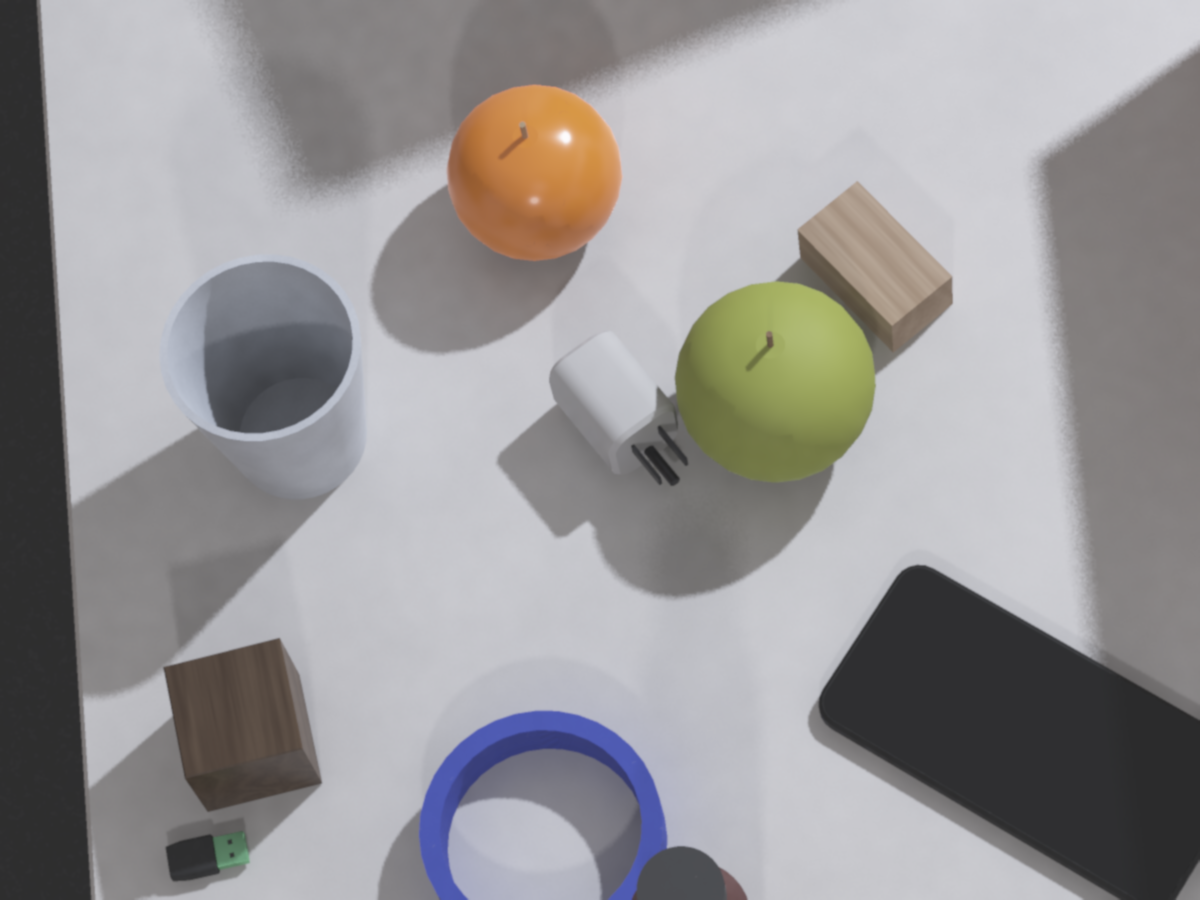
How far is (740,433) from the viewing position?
4.519 feet

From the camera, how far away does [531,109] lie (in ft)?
4.692

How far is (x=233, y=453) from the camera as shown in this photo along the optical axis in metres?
1.387

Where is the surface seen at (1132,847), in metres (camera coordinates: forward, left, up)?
(1.353, -0.198, -0.147)

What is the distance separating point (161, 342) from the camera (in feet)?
4.518

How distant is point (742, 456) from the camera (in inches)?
54.52

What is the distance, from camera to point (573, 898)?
1374 mm

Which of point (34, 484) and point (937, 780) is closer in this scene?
point (937, 780)

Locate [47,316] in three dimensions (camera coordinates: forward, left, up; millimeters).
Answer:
(2212, 335, 81)

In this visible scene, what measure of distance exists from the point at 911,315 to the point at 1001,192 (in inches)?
2.98

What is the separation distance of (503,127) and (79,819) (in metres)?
0.788

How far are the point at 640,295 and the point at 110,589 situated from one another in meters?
0.241

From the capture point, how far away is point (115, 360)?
1.476 metres

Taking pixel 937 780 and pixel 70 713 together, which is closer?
pixel 937 780

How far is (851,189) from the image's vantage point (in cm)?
144.5

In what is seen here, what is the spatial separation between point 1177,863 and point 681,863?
0.718 feet

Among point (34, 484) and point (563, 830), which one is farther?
point (34, 484)
